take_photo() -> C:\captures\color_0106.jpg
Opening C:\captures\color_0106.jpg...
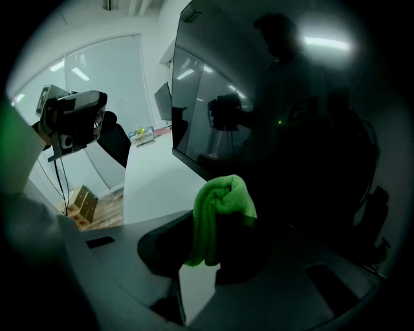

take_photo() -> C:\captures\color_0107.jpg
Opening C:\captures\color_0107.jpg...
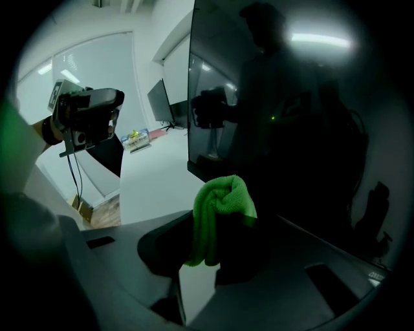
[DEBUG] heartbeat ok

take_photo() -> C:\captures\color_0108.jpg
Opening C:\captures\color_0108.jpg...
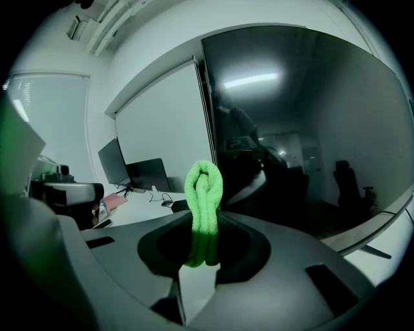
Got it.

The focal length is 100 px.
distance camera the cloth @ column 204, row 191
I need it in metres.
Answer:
0.094
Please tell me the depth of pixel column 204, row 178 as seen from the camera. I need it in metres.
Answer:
0.101
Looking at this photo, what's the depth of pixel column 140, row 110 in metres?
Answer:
0.810
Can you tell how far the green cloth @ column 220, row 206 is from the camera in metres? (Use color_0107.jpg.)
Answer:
0.092
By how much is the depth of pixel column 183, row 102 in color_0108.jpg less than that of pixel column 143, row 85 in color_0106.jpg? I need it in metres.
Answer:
0.402
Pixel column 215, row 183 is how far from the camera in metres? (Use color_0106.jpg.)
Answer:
0.094
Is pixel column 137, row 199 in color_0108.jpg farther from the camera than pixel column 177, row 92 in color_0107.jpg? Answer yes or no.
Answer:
No
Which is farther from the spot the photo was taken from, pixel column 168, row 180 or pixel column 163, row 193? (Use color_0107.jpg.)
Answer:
pixel column 168, row 180
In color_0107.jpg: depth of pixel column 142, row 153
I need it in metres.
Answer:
0.556
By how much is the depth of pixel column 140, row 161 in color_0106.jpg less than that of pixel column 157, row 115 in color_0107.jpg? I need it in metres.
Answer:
0.567
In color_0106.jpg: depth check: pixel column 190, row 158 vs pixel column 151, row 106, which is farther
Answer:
pixel column 151, row 106
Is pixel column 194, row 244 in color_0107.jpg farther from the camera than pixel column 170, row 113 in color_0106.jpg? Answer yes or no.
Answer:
No
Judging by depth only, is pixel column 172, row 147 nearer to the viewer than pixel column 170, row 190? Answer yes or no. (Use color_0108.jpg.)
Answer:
No
